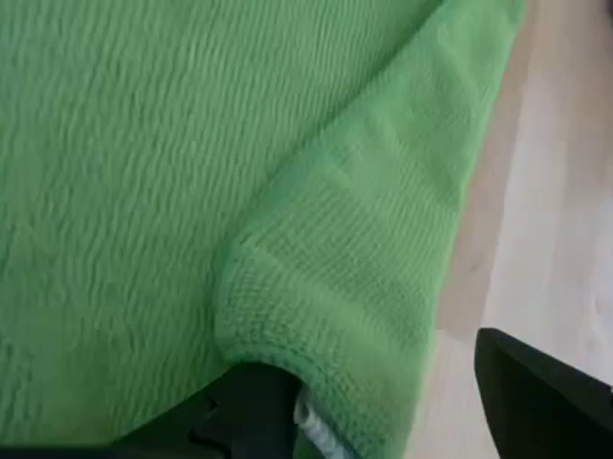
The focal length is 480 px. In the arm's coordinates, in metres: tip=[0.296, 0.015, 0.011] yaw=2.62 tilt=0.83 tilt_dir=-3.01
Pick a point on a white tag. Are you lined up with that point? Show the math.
White tag: pixel (328, 439)
Going straight down, the gripper lands at: (368, 347)
Error right in the image ≈ -0.015 m
Error up in the image ≈ -0.018 m
Image right, in the arm's axes = (cos(yaw), sin(yaw)) = (cos(2.62), sin(2.62)) = (-0.867, 0.498)
Image up, in the arm's axes = (-sin(yaw), cos(yaw)) = (-0.498, -0.867)
Move = error right · image right + error up · image up = -0.015 · (-0.867, 0.498) + (-0.018) · (-0.498, -0.867) = (0.022, 0.008) m
Target = tip + move = (0.296, 0.015) + (0.022, 0.008) = (0.318, 0.023) m
Distance to move = √(0.022² + 0.008²) = 0.023 m
Lined up (within 0.02 m)? 0.023 ≥ 0.02, so no
